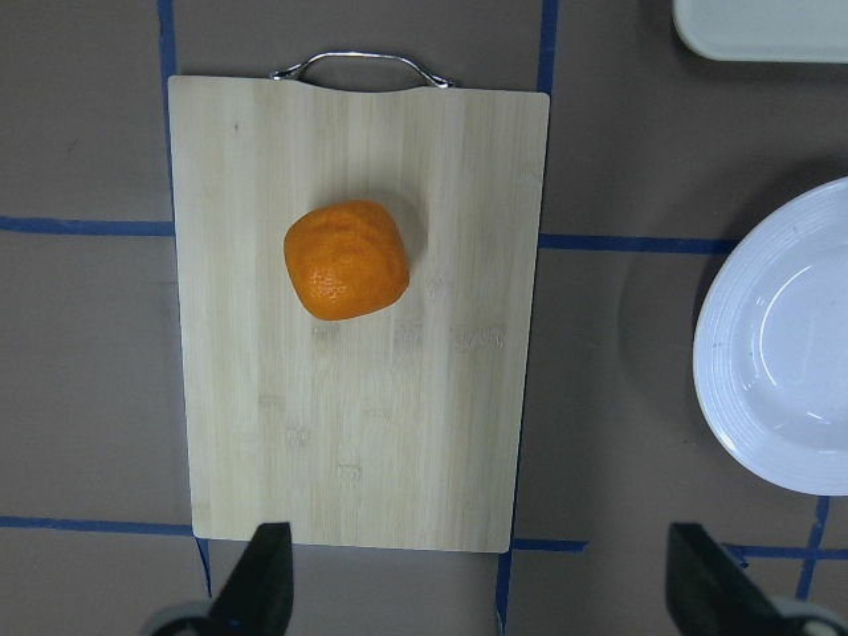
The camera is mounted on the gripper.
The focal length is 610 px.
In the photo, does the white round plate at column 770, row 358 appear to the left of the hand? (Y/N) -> N
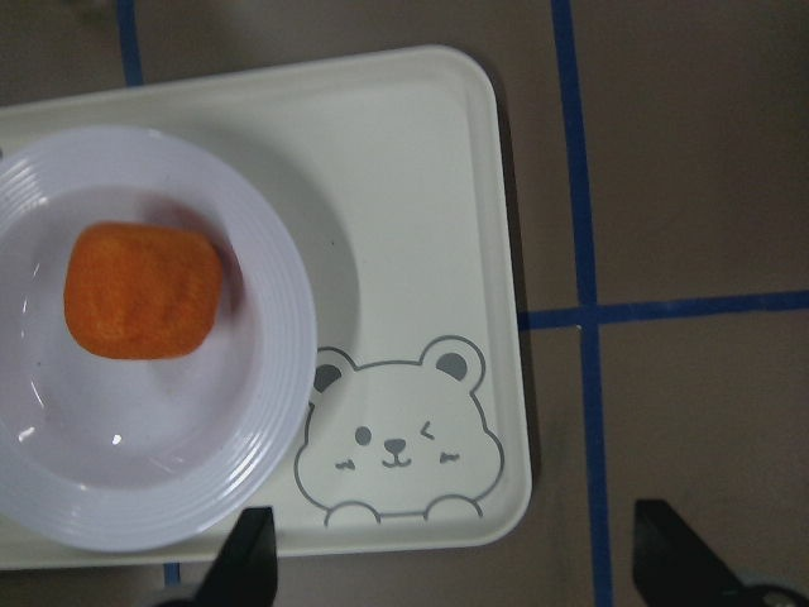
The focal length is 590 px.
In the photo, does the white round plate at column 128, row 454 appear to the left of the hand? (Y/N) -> Y
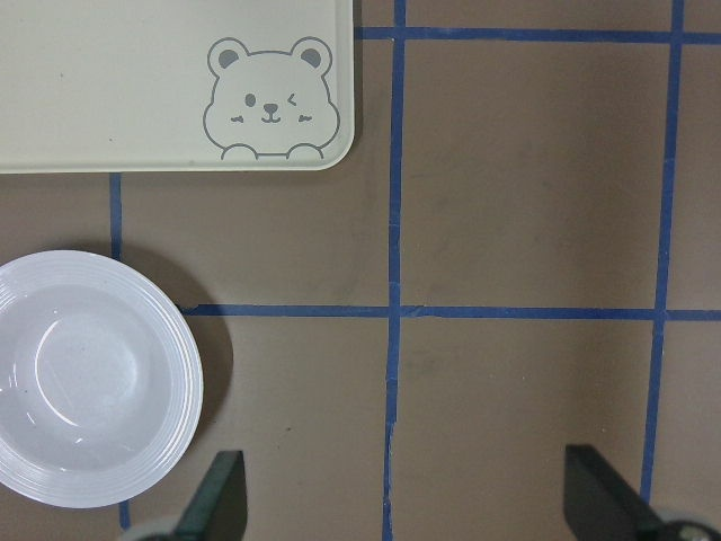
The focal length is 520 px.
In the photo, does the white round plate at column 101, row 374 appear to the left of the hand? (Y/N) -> Y
